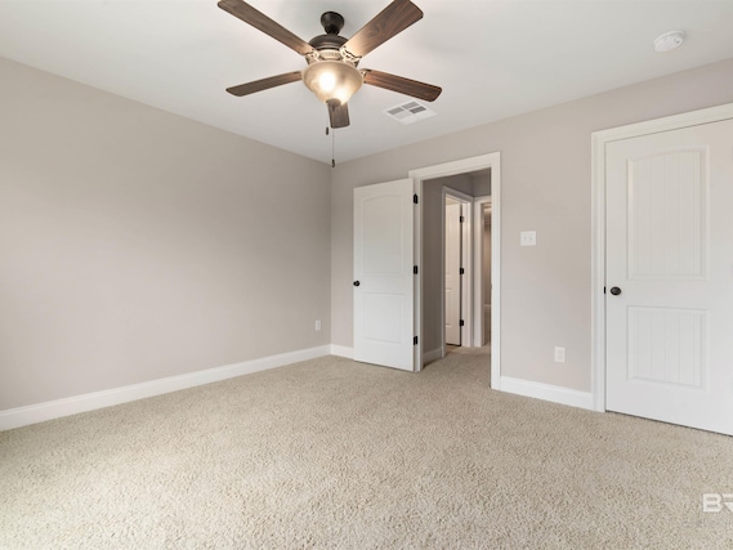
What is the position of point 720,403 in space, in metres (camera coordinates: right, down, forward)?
(2.25, 0.82, 2.20)

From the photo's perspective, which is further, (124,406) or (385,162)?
(385,162)

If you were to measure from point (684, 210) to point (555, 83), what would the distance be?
1.23m

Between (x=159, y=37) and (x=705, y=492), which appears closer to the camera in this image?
(x=705, y=492)

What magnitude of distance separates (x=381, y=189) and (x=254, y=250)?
1511mm

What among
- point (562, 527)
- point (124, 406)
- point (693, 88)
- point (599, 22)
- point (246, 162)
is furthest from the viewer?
point (246, 162)

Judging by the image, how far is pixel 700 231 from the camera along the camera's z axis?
7.38 ft

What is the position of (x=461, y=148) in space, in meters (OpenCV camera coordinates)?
(0.92, -1.21, 3.38)

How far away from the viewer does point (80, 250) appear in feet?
8.75

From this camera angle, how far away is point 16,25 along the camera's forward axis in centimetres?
206

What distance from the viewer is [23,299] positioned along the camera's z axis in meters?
2.44

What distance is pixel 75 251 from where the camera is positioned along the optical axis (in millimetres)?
2647

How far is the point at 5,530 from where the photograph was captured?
146 centimetres

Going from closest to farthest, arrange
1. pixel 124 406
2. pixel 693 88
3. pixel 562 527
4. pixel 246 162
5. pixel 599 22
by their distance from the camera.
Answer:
1. pixel 562 527
2. pixel 599 22
3. pixel 693 88
4. pixel 124 406
5. pixel 246 162

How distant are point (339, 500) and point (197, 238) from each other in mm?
2583

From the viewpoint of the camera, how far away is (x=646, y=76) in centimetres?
240

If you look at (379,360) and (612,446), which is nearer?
(612,446)

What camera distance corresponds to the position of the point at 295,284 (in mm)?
4122

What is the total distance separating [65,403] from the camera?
260cm

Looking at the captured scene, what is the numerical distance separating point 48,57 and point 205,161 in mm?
1184

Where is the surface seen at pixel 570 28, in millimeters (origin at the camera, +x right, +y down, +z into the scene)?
(1138, -1373, 1954)

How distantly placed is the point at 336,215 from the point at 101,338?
2.67 m

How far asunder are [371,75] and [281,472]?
216 cm
